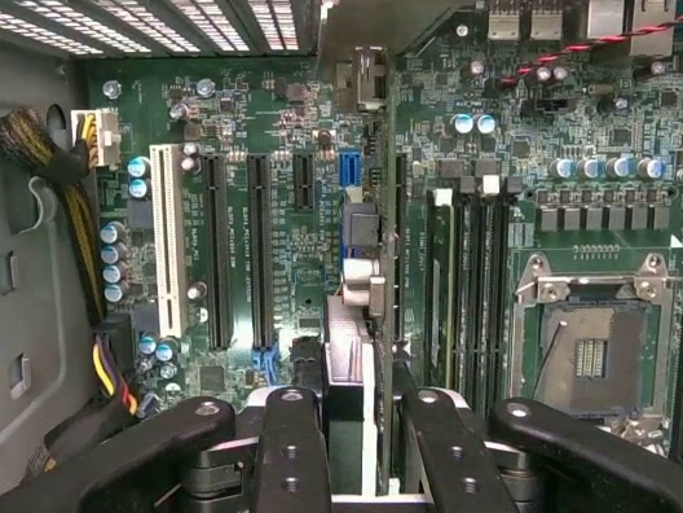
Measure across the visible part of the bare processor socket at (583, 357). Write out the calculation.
Physical span ≈ 4.5 cm
Edges: (550, 356), (642, 361)
Apparent span = √((642 − 550)² + (361 − 356)²) = 92 px
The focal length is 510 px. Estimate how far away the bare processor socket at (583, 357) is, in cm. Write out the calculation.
Depth = focal length × physical span ÷ apparent span = 510 × 4.5 ÷ 92 = 24.9 cm
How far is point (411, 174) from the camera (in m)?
0.23
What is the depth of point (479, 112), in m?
0.23
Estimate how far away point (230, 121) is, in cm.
23.0
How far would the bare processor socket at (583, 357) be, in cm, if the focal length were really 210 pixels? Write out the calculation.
Depth = focal length × physical span ÷ apparent span = 210 × 4.5 ÷ 92 = 10.3 cm
